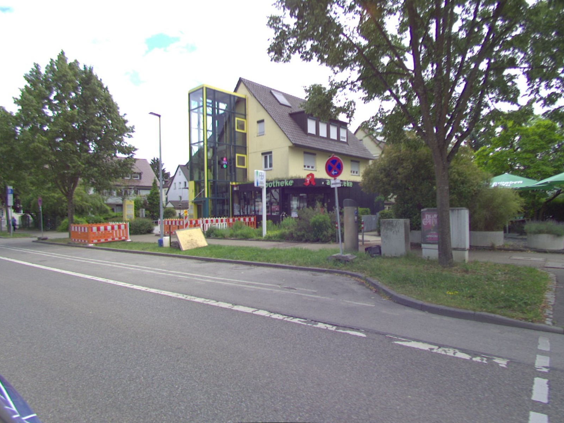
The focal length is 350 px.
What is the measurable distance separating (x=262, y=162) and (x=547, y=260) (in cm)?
2048

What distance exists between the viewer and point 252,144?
91.4ft

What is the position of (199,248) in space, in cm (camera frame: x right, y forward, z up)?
(-337, 1436, -148)

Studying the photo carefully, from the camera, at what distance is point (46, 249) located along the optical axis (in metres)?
17.7

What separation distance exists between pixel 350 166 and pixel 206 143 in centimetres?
1311

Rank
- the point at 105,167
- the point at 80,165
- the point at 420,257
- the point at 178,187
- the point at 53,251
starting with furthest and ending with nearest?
1. the point at 178,187
2. the point at 105,167
3. the point at 80,165
4. the point at 53,251
5. the point at 420,257

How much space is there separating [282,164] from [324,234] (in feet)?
36.0

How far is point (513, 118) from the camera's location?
10.3 metres

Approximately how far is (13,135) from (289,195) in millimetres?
16586

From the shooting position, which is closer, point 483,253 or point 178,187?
point 483,253

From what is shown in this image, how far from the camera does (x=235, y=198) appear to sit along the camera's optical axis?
27072 mm

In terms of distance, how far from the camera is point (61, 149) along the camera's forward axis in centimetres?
2182

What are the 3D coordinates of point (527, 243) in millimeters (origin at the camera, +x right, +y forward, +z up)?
(8821, 12725, -1119)

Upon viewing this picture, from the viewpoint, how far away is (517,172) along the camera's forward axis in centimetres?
2057

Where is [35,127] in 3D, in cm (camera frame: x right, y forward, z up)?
(-1428, 2023, 471)

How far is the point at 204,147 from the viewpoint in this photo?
1000 inches

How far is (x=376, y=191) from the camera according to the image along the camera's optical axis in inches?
534

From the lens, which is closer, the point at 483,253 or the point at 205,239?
the point at 483,253

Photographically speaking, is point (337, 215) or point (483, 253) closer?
point (483, 253)

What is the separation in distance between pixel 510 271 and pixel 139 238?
20857 mm

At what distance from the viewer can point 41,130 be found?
19804 mm

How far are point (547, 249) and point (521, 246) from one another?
739mm

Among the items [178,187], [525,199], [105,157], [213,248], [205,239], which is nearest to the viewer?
[525,199]
